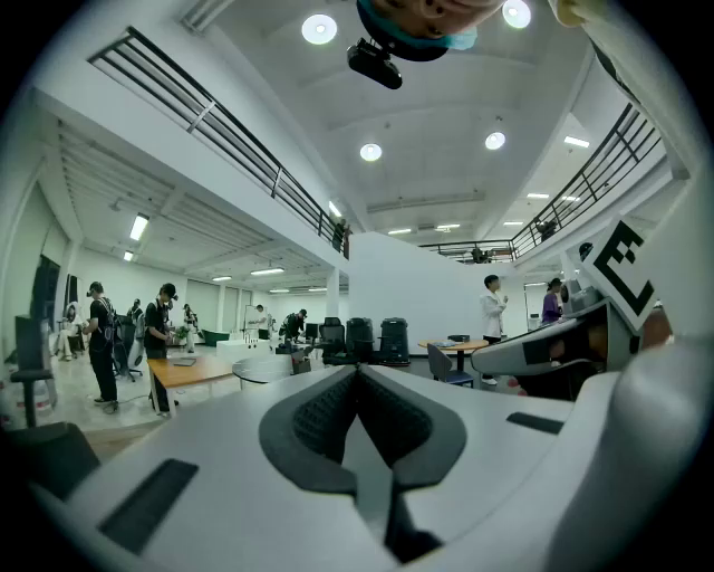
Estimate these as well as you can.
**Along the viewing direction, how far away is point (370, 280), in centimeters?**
521.1 cm

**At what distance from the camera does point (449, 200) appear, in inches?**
250.2 in

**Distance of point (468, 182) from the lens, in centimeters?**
520.5 cm

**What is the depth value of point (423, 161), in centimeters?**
460.2 cm

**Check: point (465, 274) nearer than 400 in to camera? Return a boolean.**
True

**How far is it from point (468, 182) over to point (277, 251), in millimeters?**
7180 mm

